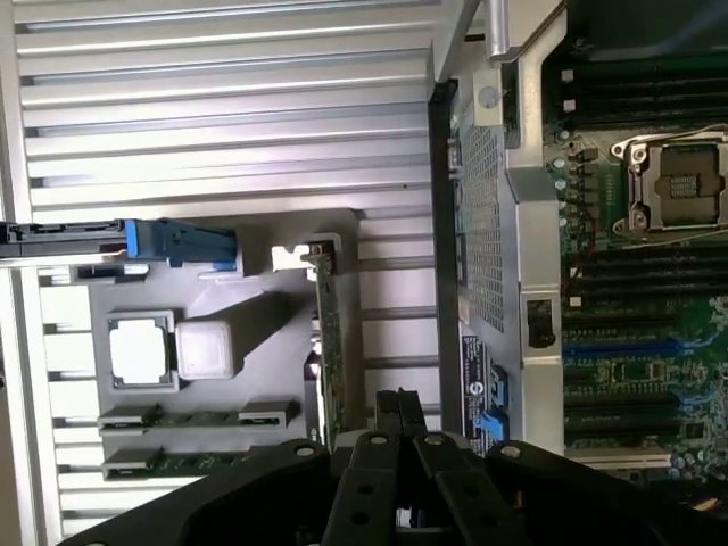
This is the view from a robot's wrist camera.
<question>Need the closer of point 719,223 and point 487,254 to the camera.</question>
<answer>Point 487,254</answer>
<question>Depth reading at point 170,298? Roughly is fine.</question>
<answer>Approx. 35 cm</answer>
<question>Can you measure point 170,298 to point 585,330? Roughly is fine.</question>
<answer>Approx. 32 cm</answer>
